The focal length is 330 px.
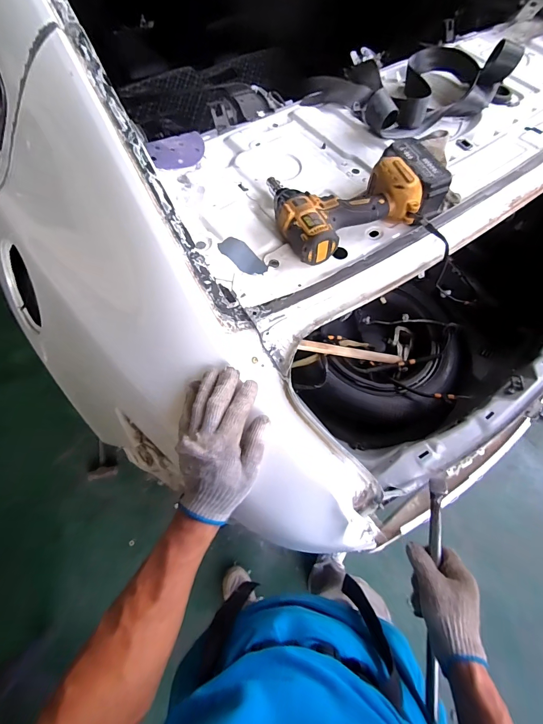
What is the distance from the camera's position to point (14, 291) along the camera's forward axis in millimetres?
710

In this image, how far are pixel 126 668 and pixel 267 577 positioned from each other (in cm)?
104.4

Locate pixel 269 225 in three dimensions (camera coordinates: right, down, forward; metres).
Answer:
(-0.003, -0.212, 0.518)

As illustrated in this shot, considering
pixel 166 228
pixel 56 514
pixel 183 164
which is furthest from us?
pixel 56 514

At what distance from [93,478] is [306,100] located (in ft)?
4.769

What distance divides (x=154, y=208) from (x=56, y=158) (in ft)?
0.605

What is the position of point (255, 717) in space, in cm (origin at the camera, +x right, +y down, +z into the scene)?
(-1.3, 29.7, 27.9)

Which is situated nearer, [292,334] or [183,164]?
[292,334]

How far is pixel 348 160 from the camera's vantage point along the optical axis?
0.603 meters

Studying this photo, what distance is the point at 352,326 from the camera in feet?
3.902

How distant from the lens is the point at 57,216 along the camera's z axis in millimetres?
516

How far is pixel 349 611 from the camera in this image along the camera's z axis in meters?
0.537

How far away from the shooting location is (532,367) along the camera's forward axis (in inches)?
34.44

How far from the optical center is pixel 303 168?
1.901 ft

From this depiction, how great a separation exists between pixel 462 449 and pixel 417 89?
0.778 meters

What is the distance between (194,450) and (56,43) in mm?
533

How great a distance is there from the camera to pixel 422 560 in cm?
46.1

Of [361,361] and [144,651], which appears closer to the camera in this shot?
[144,651]

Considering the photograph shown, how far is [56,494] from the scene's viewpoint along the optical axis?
54.62 inches

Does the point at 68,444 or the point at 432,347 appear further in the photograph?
the point at 68,444

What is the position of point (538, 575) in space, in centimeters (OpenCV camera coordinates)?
(104.2, 83.2, 130.2)

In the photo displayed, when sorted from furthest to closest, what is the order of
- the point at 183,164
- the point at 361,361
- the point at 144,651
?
the point at 361,361, the point at 183,164, the point at 144,651

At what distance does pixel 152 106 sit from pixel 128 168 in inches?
50.07
